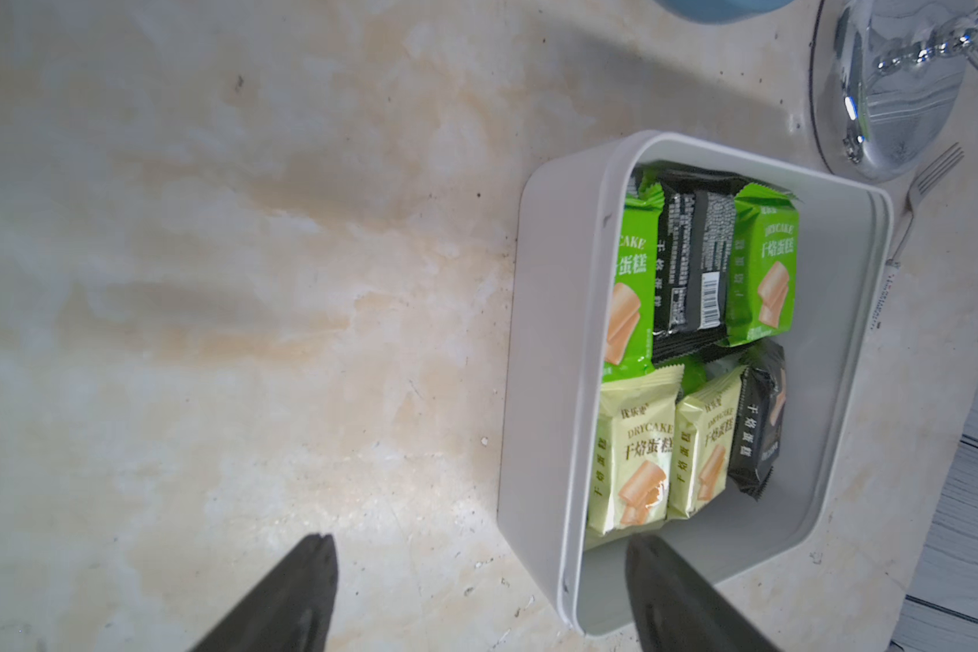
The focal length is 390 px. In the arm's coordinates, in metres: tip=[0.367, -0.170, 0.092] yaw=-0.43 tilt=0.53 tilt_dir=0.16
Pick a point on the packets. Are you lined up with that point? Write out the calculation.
Packets: pixel (764, 270)
Spot straight below the gripper: (387, 416)
Error right in the image ~ 0.171 m
Error up in the image ~ 0.054 m
Image right, in the arm's axes = (cos(yaw), sin(yaw)) = (cos(-0.43), sin(-0.43)) = (0.909, -0.417)
Image up, in the arm's axes = (-sin(yaw), cos(yaw)) = (0.417, 0.909)
Move = error right * image right + error up * image up = 0.171 * (0.909, -0.417) + 0.054 * (0.417, 0.909) = (0.178, -0.022) m
New position = tip + move = (0.367, -0.170) + (0.178, -0.022) = (0.545, -0.192) m
Distance to move = sqrt(0.178**2 + (-0.022)**2) = 0.179 m
Lined up (within 0.02 m)? 0.179 >= 0.02, so no
